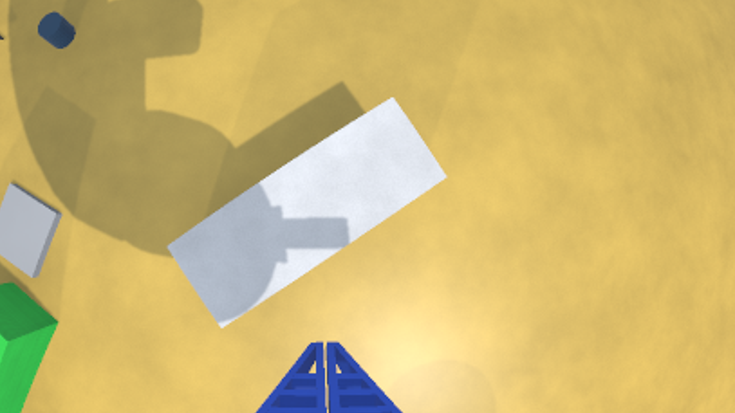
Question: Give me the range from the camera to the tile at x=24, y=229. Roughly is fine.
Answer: Approximately 22 cm.

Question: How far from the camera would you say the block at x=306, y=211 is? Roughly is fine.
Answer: Approximately 19 cm.

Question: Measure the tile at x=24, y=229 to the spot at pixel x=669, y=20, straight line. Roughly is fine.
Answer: Approximately 59 cm.

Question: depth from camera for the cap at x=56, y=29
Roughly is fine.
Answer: Approximately 21 cm.

